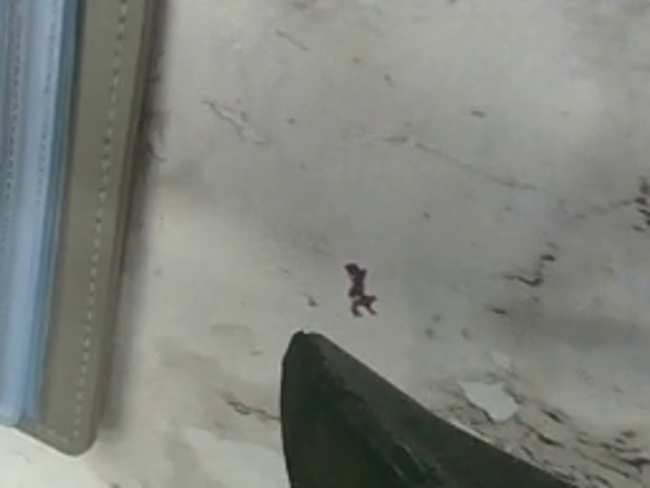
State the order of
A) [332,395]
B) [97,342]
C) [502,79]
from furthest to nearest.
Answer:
1. [97,342]
2. [502,79]
3. [332,395]

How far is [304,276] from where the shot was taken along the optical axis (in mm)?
182

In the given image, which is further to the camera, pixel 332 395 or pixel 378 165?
pixel 378 165

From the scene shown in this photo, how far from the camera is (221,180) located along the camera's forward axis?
0.180m

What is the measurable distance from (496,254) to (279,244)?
0.034 m

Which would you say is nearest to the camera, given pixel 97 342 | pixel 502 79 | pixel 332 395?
pixel 332 395

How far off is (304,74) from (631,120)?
0.147ft

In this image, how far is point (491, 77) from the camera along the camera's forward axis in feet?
0.523

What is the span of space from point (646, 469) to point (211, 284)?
0.237ft

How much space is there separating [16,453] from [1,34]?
9.7 cm

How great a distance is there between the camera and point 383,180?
0.561 ft

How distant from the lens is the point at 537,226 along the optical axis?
16.7 cm

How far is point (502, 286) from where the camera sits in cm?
17.3

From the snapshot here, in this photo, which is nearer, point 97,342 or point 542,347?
point 542,347

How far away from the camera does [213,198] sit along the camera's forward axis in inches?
7.14

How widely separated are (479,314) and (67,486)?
9.7cm

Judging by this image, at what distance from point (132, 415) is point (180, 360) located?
0.74 inches

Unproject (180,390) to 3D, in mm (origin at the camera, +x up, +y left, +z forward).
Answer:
(-27, 27, 201)

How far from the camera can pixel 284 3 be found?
163 millimetres

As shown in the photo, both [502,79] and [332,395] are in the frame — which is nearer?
[332,395]

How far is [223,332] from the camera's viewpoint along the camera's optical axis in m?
0.193

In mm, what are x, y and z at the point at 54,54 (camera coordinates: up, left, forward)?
(30, 43, 169)

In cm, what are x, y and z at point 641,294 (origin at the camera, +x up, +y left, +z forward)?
(-0.7, -4.3, 16.7)
